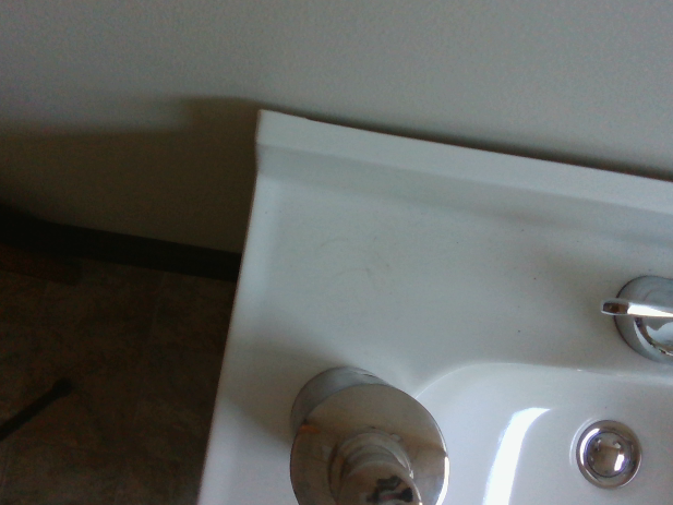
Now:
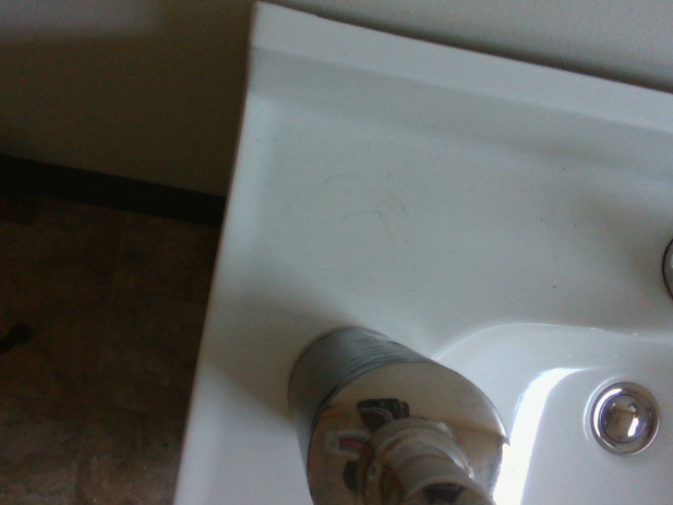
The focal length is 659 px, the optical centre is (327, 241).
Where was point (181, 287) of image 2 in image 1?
[212, 341]
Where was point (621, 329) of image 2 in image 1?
[579, 368]
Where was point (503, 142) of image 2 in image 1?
[468, 210]
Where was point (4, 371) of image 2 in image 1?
[48, 423]
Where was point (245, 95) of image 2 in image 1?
[255, 176]
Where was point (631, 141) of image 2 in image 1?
[572, 208]
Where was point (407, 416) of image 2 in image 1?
[364, 426]
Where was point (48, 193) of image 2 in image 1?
[91, 255]
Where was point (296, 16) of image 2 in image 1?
[291, 118]
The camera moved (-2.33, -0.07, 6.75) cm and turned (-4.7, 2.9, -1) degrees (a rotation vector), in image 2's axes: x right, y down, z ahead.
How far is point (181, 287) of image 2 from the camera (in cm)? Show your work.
In image 1: (212, 341)
Lens distortion: small
With the camera's turn undone = (212, 341) rotated by (4.7, -2.9, 1) degrees = (177, 285)
Disparity in x = 177 − 181 = -4 px, too small to triangulate
Depth by eye ≈ 120.5 cm
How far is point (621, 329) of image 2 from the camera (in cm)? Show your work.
In image 1: (579, 368)
Lens distortion: small
With the camera's turn undone = (579, 368) rotated by (4.7, -2.9, 1) degrees = (537, 315)
Disparity in x = 537 − 621 = -84 px
Pixels from centre = 537 − 327 = 210 px
Depth = (focal length × move right − pixels from centre × move ahead) / disparity = (659 × (-2.33) − 210 × 6.75) / (-84) = (-1535.47 − 1417.5) / (-84) = -2952.97 / (-84) = 35.2 cm
